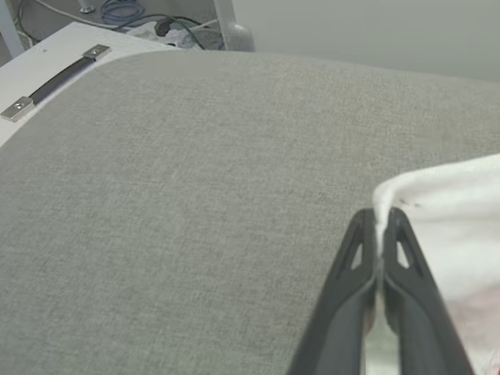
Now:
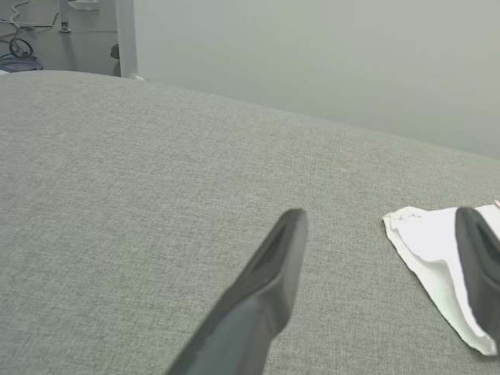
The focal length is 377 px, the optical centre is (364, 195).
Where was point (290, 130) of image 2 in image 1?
[441, 122]
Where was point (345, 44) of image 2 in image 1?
out of view
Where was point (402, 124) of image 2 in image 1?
out of view
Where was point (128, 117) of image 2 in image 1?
[242, 131]
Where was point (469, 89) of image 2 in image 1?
out of view
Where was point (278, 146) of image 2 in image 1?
[433, 158]
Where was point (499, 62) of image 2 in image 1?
out of view
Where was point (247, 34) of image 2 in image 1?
out of view
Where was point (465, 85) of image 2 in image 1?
out of view
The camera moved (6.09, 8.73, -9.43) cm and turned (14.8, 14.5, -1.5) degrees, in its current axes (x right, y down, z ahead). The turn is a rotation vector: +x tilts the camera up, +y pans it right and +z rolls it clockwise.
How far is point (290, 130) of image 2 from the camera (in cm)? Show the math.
Match in image 1: (441, 122)
Lens distortion: small
Without the rotation = (441, 122) rotated by (-14.8, -14.5, 1.5) degrees = (344, 222)
Parallax in y = 222 - 130 = 92 px
Pixels from centre = 222 - 195 = 27 px
Depth = (focal length × move down - pixels from centre × move ahead) / parallax = (377 × 8.73 - 27 × (-9.43)) / 92 = (3291.21 - (-254.61)) / 92 = 3545.82 / 92 = 38.5 cm
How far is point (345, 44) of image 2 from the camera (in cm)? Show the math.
Match in image 1: out of view, so can't triangulate
Depth ≈ 61.3 cm
